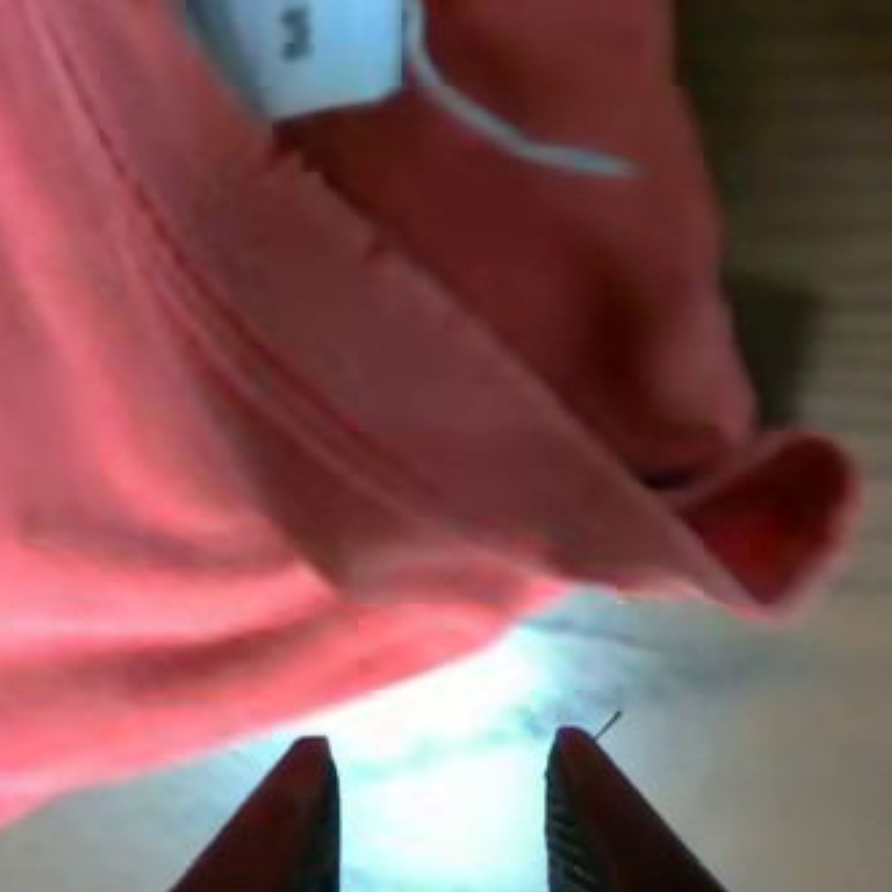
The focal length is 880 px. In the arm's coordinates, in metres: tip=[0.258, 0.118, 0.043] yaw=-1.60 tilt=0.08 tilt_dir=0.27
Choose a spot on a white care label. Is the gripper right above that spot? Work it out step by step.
White care label: pixel (311, 52)
Spot straight below the gripper: (446, 573)
Gap right in the image: about -0.017 m
Gap up in the image: about 0.079 m
Image right, in the arm's axes = (cos(yaw), sin(yaw)) = (cos(-1.60), sin(-1.60)) = (-0.029, -1.000)
Image up, in the arm's axes = (-sin(yaw), cos(yaw)) = (1.000, -0.029)
Move = gap right * image right + gap up * image up = -0.017 * (-0.029, -1.000) + 0.079 * (1.000, -0.029) = (0.079, 0.015) m
Goal = tip + move = (0.258, 0.118) + (0.079, 0.015) = (0.337, 0.133) m
Length of the move = sqrt(0.079^2 + 0.015^2) = 0.080 m
Lined up (within 0.02 m)? 0.080 >= 0.02, so no
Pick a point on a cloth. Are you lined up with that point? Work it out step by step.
Cloth: pixel (41, 273)
Spot straight below the gripper: (446, 573)
Gap right in the image: about -0.054 m
Gap up in the image: about 0.051 m
Image right, in the arm's axes = (cos(yaw), sin(yaw)) = (cos(-1.60), sin(-1.60)) = (-0.029, -1.000)
Image up, in the arm's axes = (-sin(yaw), cos(yaw)) = (1.000, -0.029)
Move = gap right * image right + gap up * image up = -0.054 * (-0.029, -1.000) + 0.051 * (1.000, -0.029) = (0.053, 0.053) m
Goal = tip + move = (0.258, 0.118) + (0.053, 0.053) = (0.311, 0.171) m
Length of the move = sqrt(0.053^2 + 0.053^2) = 0.075 m
Lined up (within 0.02 m)? 0.075 >= 0.02, so no
